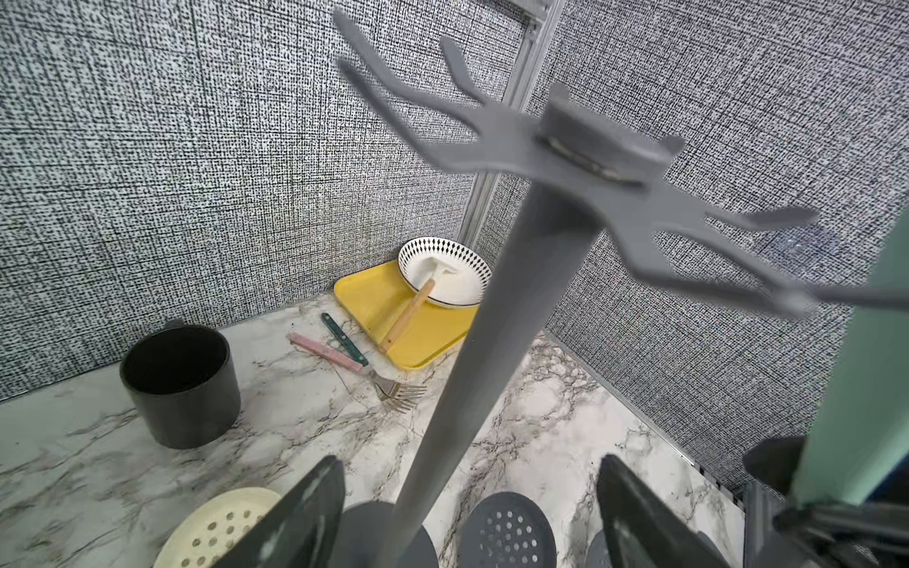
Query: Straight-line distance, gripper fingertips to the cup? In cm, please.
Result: 39.3 centimetres
